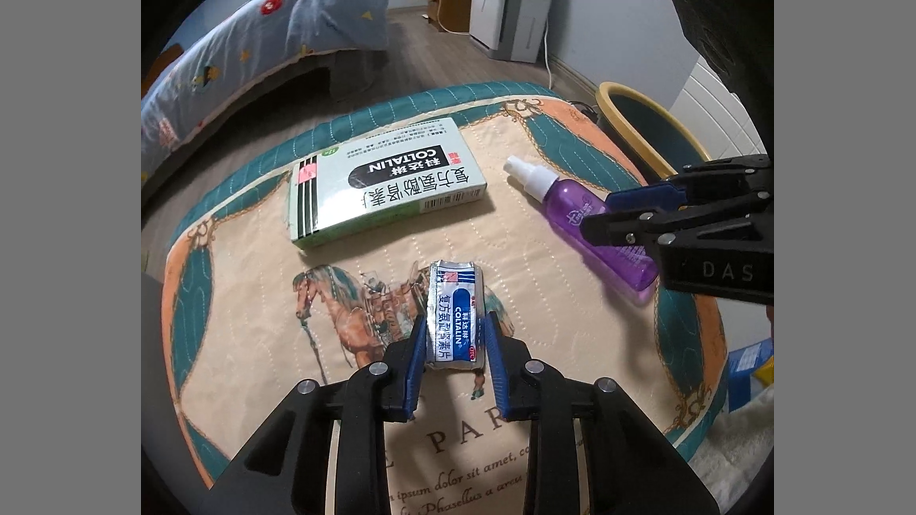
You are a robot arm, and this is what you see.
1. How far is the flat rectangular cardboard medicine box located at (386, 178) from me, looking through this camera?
5.5 inches
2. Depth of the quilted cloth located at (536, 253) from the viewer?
5.8 inches
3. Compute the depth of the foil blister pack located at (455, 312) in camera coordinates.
4.6 inches
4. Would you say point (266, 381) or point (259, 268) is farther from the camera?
Point (259, 268)
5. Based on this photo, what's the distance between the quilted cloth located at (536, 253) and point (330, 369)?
5.5 inches
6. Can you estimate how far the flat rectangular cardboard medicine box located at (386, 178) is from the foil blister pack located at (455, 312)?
3.5 inches
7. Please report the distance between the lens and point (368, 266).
5.5 inches
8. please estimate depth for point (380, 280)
5.3 inches
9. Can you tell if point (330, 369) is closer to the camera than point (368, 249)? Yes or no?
Yes
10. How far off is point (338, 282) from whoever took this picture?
5.2 inches
